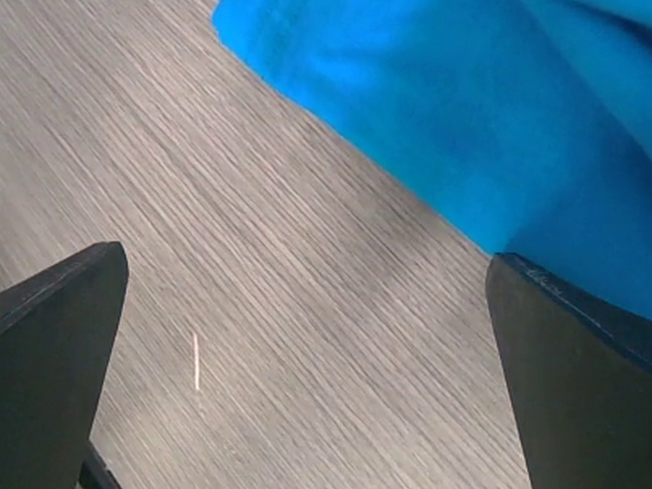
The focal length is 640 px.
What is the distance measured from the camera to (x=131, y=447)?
29.3 centimetres

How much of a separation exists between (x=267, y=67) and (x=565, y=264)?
9.9 cm

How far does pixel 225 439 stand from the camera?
25.1 centimetres

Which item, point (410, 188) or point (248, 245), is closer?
point (410, 188)

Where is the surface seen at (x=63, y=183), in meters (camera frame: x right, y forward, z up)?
(-0.116, 0.277, 0.027)

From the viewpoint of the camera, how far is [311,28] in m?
0.172

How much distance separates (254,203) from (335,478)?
0.096 metres

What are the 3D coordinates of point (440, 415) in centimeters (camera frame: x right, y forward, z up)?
(3.3, 18.9, -4.9)

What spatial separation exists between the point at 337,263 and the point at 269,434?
7.7cm

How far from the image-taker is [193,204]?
0.753 ft

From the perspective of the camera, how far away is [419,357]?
0.188 metres

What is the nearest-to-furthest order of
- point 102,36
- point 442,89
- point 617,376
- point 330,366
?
point 617,376, point 442,89, point 330,366, point 102,36

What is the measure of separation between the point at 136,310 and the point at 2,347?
177 millimetres

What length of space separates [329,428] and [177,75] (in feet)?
0.432

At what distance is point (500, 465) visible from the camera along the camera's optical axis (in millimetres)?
181

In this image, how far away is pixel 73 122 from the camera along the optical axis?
0.857ft

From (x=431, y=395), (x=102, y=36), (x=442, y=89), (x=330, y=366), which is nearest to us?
(x=442, y=89)

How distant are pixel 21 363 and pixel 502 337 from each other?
96mm

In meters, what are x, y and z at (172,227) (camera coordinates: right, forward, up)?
(-0.058, 0.239, 0.007)

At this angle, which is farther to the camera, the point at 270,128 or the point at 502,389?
the point at 270,128

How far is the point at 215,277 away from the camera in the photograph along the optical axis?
23.2 centimetres

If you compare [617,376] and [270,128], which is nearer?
[617,376]

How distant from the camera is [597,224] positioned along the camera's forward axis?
0.144m
